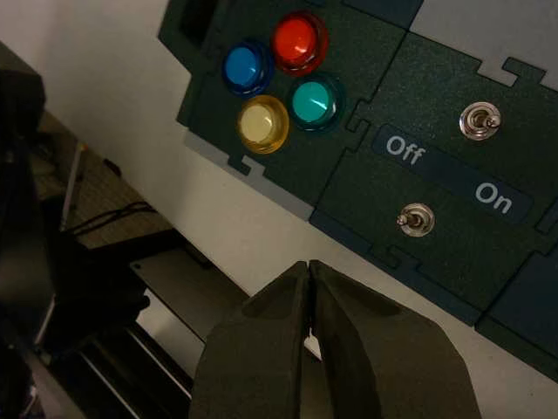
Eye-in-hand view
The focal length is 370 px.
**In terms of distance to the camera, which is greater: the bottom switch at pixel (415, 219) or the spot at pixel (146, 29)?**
The spot at pixel (146, 29).

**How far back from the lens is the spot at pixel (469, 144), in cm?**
17.0 centimeters.

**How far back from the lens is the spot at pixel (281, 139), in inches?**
8.2 inches.

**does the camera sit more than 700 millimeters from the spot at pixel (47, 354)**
No.

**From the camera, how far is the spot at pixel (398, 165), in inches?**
7.3 inches.

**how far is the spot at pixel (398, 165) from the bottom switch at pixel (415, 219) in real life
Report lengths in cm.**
2.8 centimeters.

